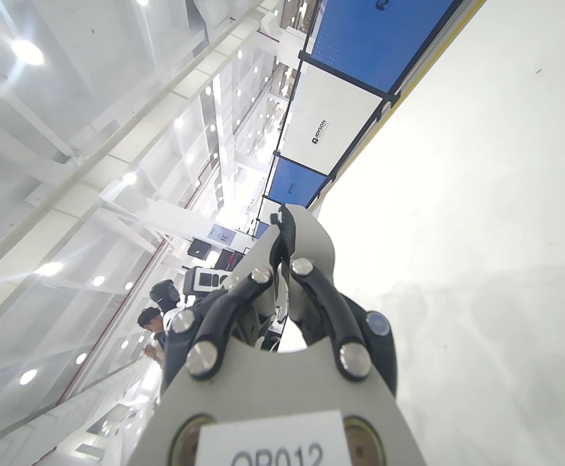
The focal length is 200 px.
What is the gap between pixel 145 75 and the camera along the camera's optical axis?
11.645 feet

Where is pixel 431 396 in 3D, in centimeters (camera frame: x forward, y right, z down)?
(14.7, 10.5, 13.2)

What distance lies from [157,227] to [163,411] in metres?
4.223

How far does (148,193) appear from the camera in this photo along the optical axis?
416.0 centimetres

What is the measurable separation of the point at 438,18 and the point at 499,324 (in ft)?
7.387

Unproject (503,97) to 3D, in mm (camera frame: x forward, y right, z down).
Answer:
(188, 203, -117)

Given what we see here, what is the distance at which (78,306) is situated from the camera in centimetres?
375.3

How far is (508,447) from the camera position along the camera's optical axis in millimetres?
100

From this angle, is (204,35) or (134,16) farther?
(204,35)

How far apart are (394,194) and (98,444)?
7.009m

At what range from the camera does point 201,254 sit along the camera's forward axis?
3.402 metres

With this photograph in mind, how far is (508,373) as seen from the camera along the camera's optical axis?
11.4 centimetres

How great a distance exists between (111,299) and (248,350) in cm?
617.5

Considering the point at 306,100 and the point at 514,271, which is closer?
the point at 514,271

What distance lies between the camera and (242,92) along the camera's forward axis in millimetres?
5540

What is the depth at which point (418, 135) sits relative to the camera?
30.5 centimetres

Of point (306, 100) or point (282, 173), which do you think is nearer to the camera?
point (306, 100)
